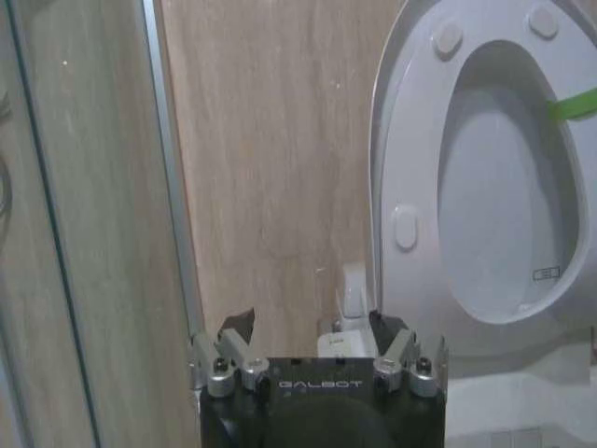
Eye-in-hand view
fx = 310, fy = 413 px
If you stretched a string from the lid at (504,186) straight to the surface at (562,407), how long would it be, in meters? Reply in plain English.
roughly 0.258 m
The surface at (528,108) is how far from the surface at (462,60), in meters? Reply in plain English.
My estimate is 0.117 m.
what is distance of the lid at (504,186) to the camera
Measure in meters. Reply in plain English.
It's roughly 0.492 m from the lens.
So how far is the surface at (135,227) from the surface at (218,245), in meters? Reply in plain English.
I get 0.192 m.
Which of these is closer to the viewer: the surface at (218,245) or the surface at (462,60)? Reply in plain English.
The closer one is the surface at (462,60).
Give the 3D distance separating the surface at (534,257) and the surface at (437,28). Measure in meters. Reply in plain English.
Looks like 0.322 m.
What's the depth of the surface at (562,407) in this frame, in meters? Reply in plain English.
0.433 m or so.
